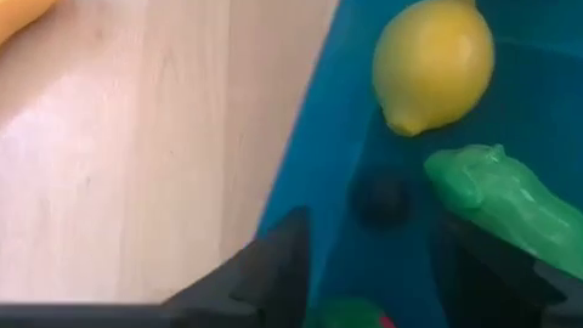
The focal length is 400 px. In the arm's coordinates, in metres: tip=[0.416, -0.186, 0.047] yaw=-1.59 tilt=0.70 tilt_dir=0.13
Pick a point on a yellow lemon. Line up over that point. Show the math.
Yellow lemon: pixel (434, 60)
Where the gripper would land: (366, 254)
Gap right in the image ≈ 0.026 m
Gap up in the image ≈ 0.060 m
Image right, in the arm's axes = (cos(yaw), sin(yaw)) = (cos(-1.59), sin(-1.59)) = (-0.019, -1.000)
Image up, in the arm's axes = (-sin(yaw), cos(yaw)) = (1.000, -0.019)
Move = gap right × image right + gap up × image up = 0.026 × (-0.019, -1.000) + 0.060 × (1.000, -0.019) = (0.060, -0.027) m
Target = tip + move = (0.416, -0.186) + (0.060, -0.027) = (0.476, -0.213) m
Distance to move = √(0.060² + (-0.027)²) = 0.066 m
Lined up to begin with (within 0.02 m)? 0.066 ≥ 0.02, so no
